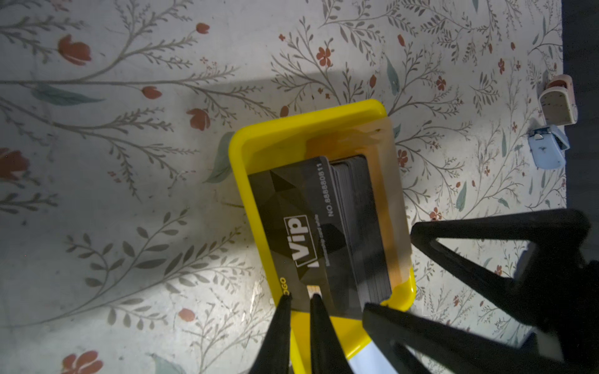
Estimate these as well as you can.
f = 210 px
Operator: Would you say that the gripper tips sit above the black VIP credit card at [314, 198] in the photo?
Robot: no
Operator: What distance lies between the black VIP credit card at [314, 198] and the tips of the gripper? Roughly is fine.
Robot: roughly 2 in
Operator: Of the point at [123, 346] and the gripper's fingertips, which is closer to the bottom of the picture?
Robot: the point at [123, 346]
